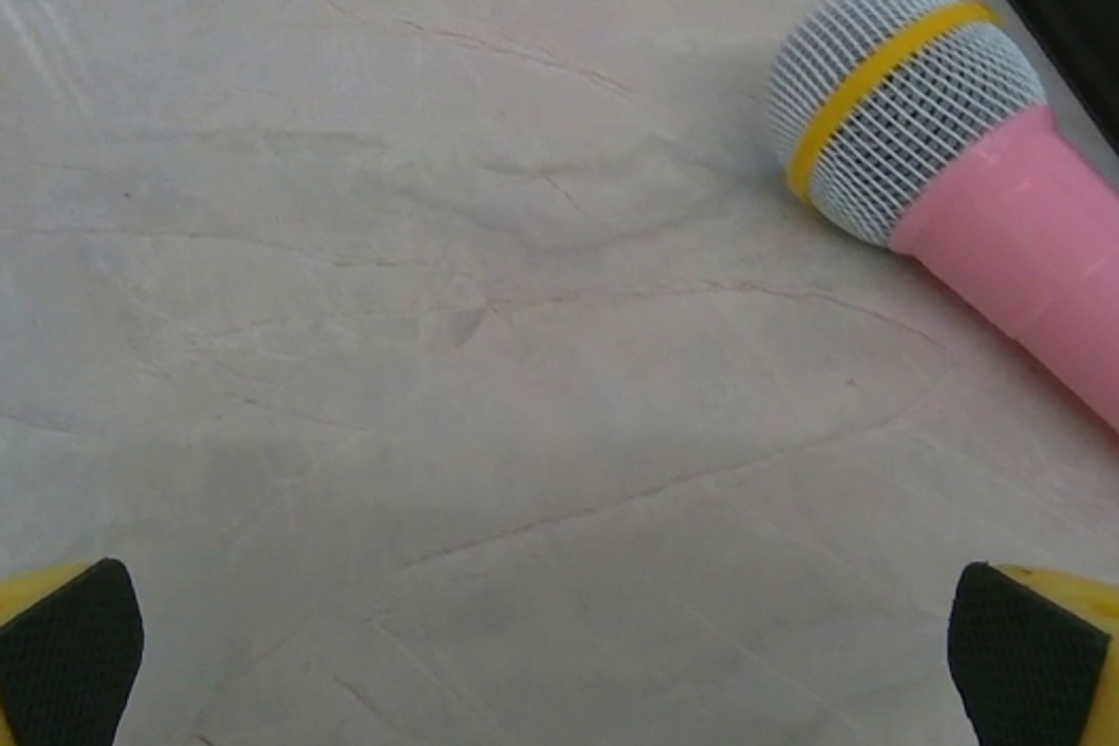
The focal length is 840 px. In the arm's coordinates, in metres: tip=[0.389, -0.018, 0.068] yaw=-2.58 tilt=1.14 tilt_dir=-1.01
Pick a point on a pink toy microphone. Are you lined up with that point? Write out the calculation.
Pink toy microphone: pixel (914, 130)
Spot straight below the gripper: (540, 720)
Error right in the picture ≈ 0.071 m
Error up in the picture ≈ 0.091 m
Picture right, in the arm's axes = (cos(yaw), sin(yaw)) = (cos(-2.58), sin(-2.58)) = (-0.846, -0.533)
Picture up, in the arm's axes = (-sin(yaw), cos(yaw)) = (0.533, -0.846)
Move = error right · picture right + error up · picture up = 0.071 · (-0.846, -0.533) + 0.091 · (0.533, -0.846) = (-0.012, -0.115) m
Target = tip + move = (0.389, -0.018) + (-0.012, -0.115) = (0.377, -0.133) m
Length of the move = √((-0.012)² + (-0.115)²) = 0.116 m
Lined up (within 0.02 m)? 0.116 ≥ 0.02, so no
